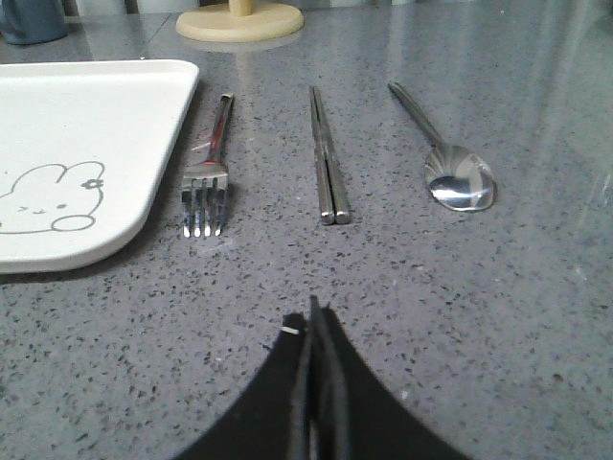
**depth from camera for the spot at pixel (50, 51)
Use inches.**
19.4

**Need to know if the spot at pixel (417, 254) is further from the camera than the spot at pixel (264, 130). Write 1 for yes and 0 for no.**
0

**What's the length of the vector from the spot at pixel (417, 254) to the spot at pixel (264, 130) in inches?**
6.2

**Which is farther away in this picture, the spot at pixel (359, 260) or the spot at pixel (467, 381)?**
spot at pixel (359, 260)

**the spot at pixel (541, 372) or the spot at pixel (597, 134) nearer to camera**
spot at pixel (541, 372)

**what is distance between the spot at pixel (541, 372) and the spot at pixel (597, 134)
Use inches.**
8.3

